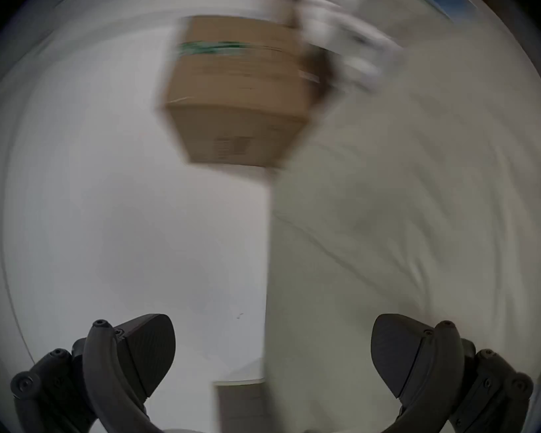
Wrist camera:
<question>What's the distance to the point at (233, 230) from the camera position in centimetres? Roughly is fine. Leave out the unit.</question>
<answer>107</answer>
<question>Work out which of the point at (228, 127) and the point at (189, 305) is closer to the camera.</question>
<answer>point at (228, 127)</answer>
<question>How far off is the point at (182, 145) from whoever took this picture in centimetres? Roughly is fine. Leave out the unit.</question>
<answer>76</answer>
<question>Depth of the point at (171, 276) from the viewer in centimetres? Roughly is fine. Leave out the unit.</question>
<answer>95</answer>
